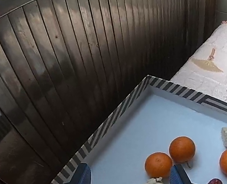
[request] Which one is more in the foreground, the dark ribbed metal door at column 71, row 32 or the surface at column 74, row 149?
[reply] dark ribbed metal door at column 71, row 32
[request] Which one is more in the foreground, the surface at column 45, row 126 or the surface at column 23, row 104?
[reply] surface at column 23, row 104
[request] Which one is more in the foreground, the surface at column 150, row 64 or the surface at column 123, row 111?
[reply] surface at column 123, row 111
[request] Which one is more in the foreground, the surface at column 70, row 103 or the surface at column 37, row 81?
[reply] surface at column 37, row 81
[request] How far are the surface at column 37, row 81 and the dark ribbed metal door at column 71, row 32 from each other in m? Just the number.
[reply] 0.090
